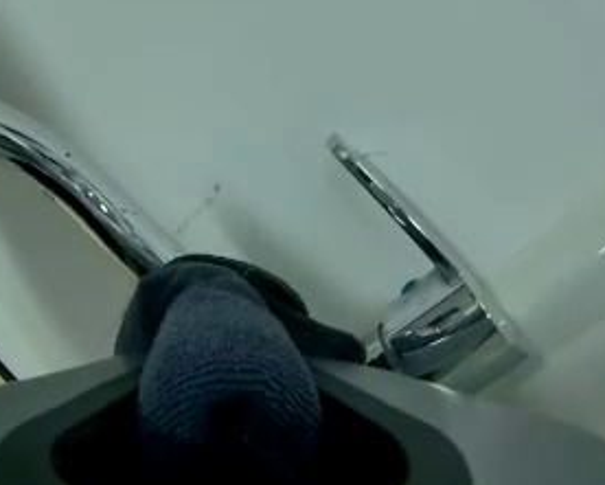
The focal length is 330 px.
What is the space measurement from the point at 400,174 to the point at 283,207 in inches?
2.36

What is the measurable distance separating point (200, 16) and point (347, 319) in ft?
0.59

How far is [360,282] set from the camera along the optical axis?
0.18 meters

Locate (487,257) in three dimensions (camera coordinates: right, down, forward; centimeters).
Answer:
(8.7, 0.9, 15.2)

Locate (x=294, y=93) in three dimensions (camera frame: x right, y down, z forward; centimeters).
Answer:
(-0.2, -6.7, 14.0)

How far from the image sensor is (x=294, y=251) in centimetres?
18.2

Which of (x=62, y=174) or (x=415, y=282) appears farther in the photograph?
(x=415, y=282)

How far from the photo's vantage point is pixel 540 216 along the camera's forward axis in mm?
137

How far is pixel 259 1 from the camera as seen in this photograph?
0.12 m

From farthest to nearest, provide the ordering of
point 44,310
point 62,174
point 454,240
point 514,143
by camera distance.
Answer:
point 44,310
point 454,240
point 514,143
point 62,174

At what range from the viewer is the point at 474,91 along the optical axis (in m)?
0.12

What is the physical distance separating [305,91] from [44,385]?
0.14m

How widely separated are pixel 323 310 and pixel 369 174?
8.7 centimetres

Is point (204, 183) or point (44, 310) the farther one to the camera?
point (44, 310)

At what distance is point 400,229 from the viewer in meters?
0.16

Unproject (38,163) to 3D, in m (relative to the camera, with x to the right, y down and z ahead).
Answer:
(-0.095, -0.026, 0.094)

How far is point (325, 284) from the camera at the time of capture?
7.31 inches

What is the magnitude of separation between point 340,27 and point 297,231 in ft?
0.33

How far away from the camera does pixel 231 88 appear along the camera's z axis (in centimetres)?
14.6

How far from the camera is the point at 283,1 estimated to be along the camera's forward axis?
0.12 m

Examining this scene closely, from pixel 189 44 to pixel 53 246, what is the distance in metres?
0.25

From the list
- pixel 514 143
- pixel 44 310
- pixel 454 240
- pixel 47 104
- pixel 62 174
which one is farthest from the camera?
pixel 44 310

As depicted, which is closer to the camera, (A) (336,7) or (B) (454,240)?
(A) (336,7)
